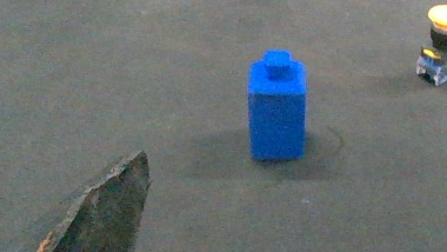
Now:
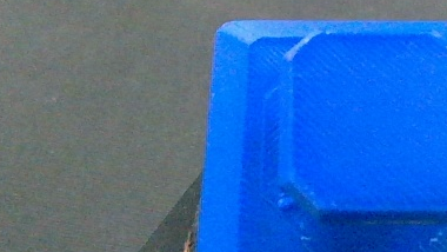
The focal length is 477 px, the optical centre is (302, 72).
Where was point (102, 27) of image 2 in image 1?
[15, 59]
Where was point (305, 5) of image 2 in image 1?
[219, 35]
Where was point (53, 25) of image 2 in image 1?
out of view
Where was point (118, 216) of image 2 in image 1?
[35, 215]
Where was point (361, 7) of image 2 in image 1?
[271, 35]
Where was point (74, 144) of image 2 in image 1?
out of view
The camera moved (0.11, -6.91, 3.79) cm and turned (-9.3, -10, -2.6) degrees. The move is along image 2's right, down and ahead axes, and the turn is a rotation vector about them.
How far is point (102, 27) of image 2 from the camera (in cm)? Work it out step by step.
Match in image 1: (15, 59)
Lens distortion: small
Corrected for the turn = (15, 59) rotated by (9.3, 10, 2.6) degrees = (117, -26)
Shift in y = -26 - 27 = -53 px
Pixels from centre = -26 - 72 = -98 px
Depth = (focal length · move down - pixels from centre · move ahead) / shift = (477 · (-6.91) - (-98) · 3.79) / (-53) = (-3296.07 - (-371.42)) / (-53) = -2924.65 / (-53) = 55.2 cm
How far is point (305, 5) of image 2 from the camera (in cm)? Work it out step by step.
Match in image 1: (219, 35)
Lens distortion: small
Corrected for the turn = (219, 35) rotated by (9.3, 10, 2.6) degrees = (306, -46)
Shift in y = -46 - 5 = -51 px
Pixels from centre = -46 - 72 = -118 px
Depth = (focal length · move down - pixels from centre · move ahead) / shift = (477 · (-6.91) - (-118) · 3.79) / (-51) = (-3296.07 - (-447.22)) / (-51) = -2848.85 / (-51) = 55.9 cm
